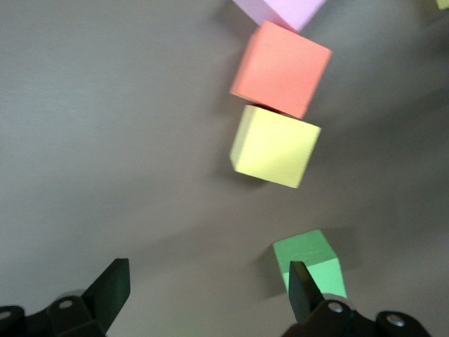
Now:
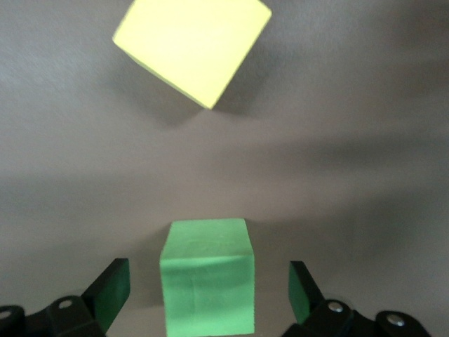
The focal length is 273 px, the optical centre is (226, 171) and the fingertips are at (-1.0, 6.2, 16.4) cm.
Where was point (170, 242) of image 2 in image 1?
[280, 260]
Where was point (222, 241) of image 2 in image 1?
[313, 251]
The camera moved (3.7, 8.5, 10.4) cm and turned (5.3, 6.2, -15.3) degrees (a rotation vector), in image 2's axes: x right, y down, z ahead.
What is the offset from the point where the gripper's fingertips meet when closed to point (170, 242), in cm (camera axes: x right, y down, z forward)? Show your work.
In image 1: (280, 260)
Lens distortion: small
Without the rotation = (280, 260) rotated by (-5.3, -6.2, 15.3) degrees = (222, 295)
Parallax in y = 295 - 242 = 53 px
Pixels from centre = 295 - 171 = 124 px
Depth = (focal length * move down - pixels from centre * move ahead) / parallax = (273 * 8.5 - 124 * 10.4) / 53 = (2320.5 - 1289.6) / 53 = 1030.9 / 53 = 19.5 cm
Right of the camera = (x - centre x) * depth / focal length = (170 - 226) * 19.5 / 273 = -4.0 cm
Down from the camera = (y - centre y) * depth / focal length = (242 - 171) * 19.5 / 273 = 5.1 cm
From the fingertips = (right, down, depth) - fingertips = (-4.0, 5.1, 19.5) - (-1.0, 6.2, 16.4) = (-3.0, -1.1, 3.1) cm
Is that point where the fingertips would close? no
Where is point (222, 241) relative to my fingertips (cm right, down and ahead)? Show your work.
In image 1: (313, 251)
Lens distortion: small
Without the rotation = (313, 251) rotated by (-5.3, -6.2, 15.3) degrees = (257, 293)
Parallax in y = 293 - 241 = 52 px
Pixels from centre = 293 - 171 = 122 px
Depth = (focal length * move down - pixels from centre * move ahead) / parallax = (273 * 8.5 - 122 * 10.4) / 52 = (2320.5 - 1268.8) / 52 = 1051.7 / 52 = 20.2 cm
Right of the camera = (x - centre x) * depth / focal length = (222 - 226) * 20.2 / 273 = -0.3 cm
Down from the camera = (y - centre y) * depth / focal length = (241 - 171) * 20.2 / 273 = 5.2 cm
From the fingertips = (right, down, depth) - fingertips = (-0.3, 5.2, 20.2) - (-1.0, 6.2, 16.4) = (0.7, -1.0, 3.8) cm
Is that point where the fingertips would close? no
